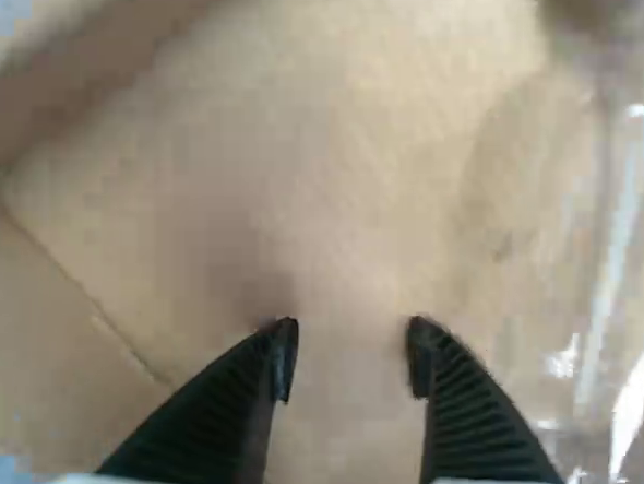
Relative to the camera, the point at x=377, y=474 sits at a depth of 14.4cm.
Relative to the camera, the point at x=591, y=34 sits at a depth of 9.8cm.
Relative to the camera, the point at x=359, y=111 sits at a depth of 10.7cm.
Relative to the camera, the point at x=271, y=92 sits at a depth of 10.7cm.
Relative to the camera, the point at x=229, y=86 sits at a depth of 10.7cm.
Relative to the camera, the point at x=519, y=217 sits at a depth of 11.3cm.
